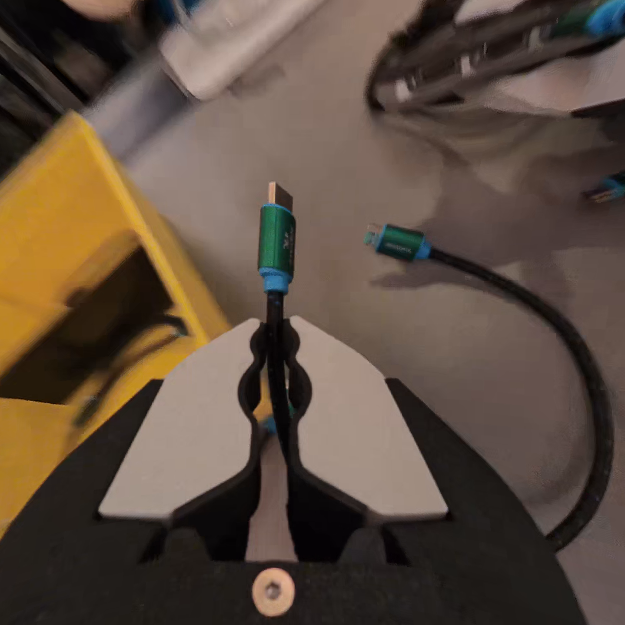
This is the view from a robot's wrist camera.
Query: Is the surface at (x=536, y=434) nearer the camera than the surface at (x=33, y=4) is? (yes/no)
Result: yes
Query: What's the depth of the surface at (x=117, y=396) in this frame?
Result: 29.5 cm
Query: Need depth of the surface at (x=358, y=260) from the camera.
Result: 27.5 cm
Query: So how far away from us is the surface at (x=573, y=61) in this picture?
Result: 18.1 cm
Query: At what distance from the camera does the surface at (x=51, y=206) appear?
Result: 32.2 cm
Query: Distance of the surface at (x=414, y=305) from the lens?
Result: 24.7 cm
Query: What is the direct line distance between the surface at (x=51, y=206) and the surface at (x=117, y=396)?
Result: 19.3 cm
